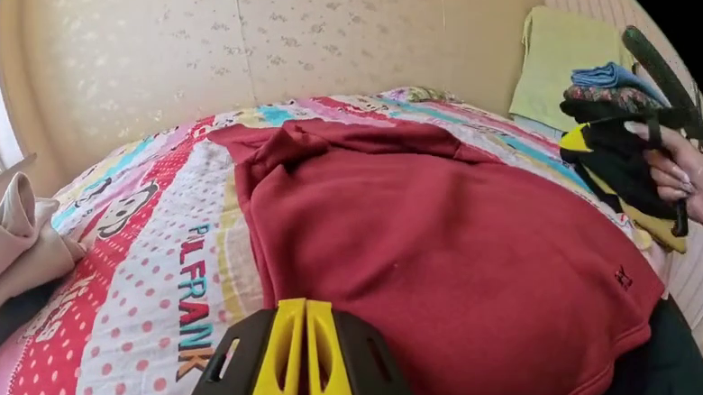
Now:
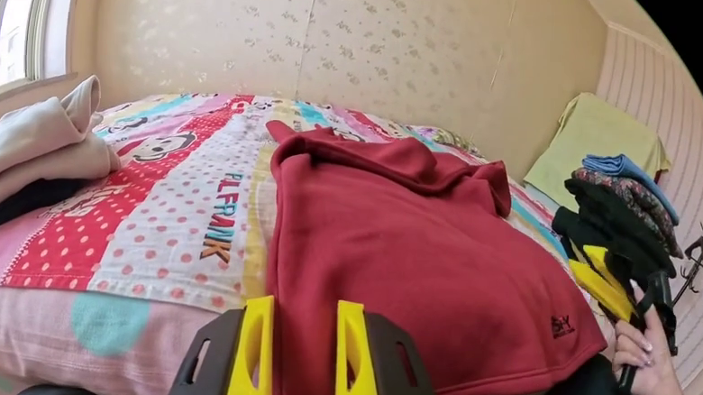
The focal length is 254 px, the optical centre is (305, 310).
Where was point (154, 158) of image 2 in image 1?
[118, 227]
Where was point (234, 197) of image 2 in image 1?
[201, 267]
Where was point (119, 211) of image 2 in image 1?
[82, 326]
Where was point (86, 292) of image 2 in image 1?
out of view
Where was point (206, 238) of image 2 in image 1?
[181, 349]
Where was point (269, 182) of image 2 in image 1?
[240, 225]
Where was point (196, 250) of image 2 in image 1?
[170, 370]
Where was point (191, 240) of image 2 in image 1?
[163, 357]
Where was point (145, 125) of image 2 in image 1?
[110, 187]
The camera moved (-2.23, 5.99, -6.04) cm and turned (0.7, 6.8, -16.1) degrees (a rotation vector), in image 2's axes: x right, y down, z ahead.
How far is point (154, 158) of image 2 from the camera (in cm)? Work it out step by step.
In image 1: (118, 227)
Lens distortion: too large to triangulate
Estimated depth ≈ 35.7 cm
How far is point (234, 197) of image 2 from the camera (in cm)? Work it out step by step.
In image 1: (201, 267)
Lens distortion: too large to triangulate
Estimated depth ≈ 25.3 cm
